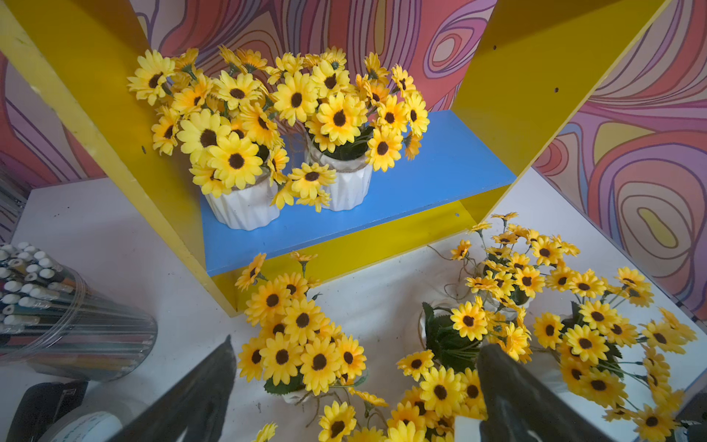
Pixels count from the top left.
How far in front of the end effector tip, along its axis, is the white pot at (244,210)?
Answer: 18.6 cm forward.
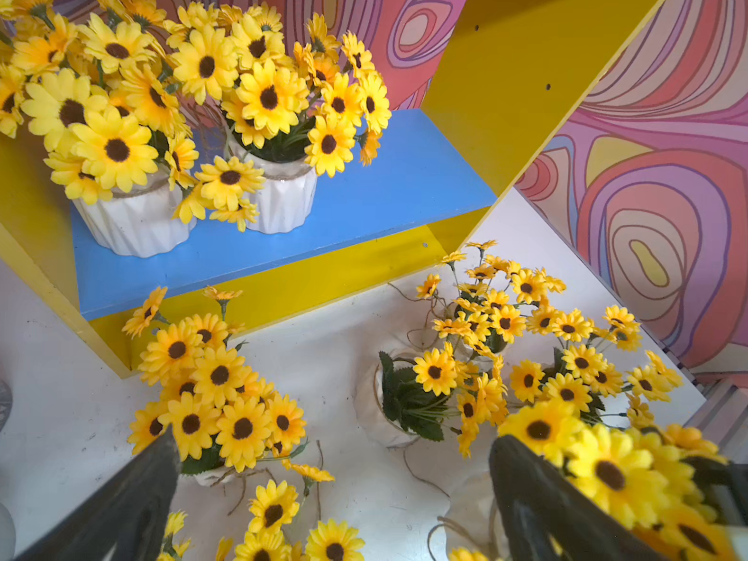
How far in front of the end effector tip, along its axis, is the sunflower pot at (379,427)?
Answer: 17.6 cm forward.
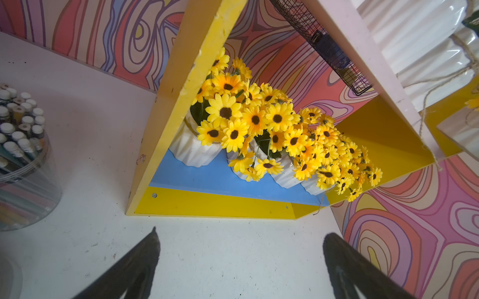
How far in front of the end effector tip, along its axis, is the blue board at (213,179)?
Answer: 18.4 cm forward.
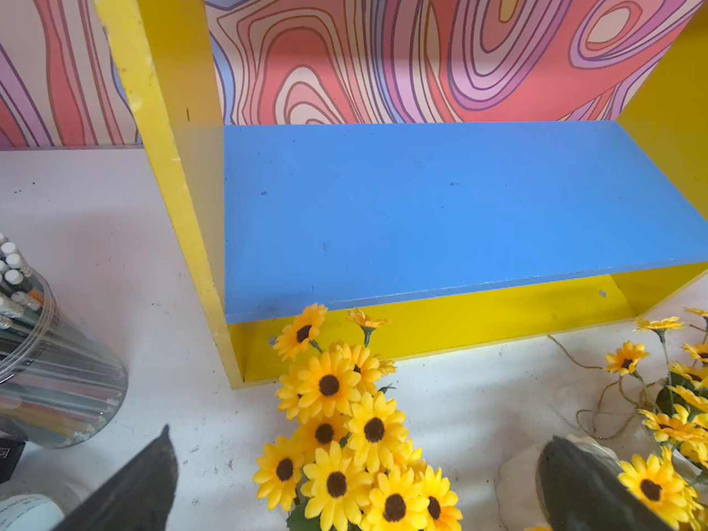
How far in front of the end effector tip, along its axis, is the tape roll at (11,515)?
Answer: 10.4 cm forward.
